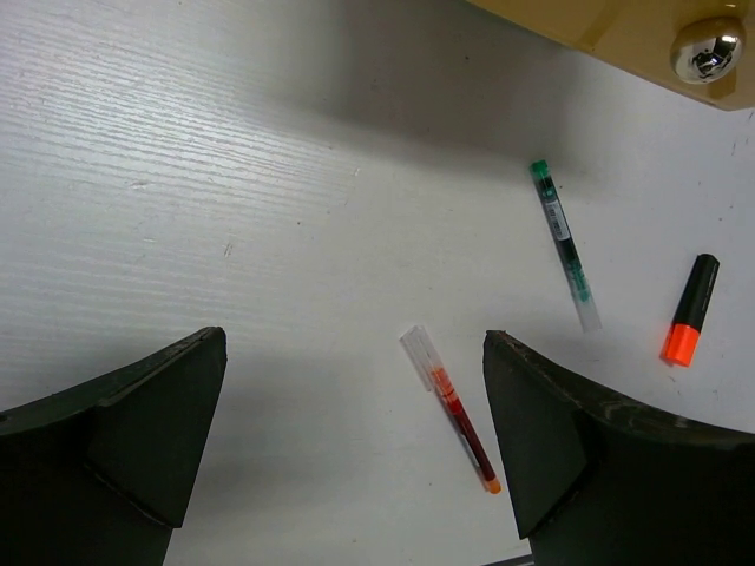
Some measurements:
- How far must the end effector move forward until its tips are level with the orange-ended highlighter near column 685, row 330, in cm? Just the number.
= 14.9
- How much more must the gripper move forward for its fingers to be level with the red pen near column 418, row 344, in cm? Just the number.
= 7.4
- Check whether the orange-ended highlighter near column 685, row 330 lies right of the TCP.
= yes
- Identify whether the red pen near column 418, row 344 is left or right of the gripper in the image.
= right
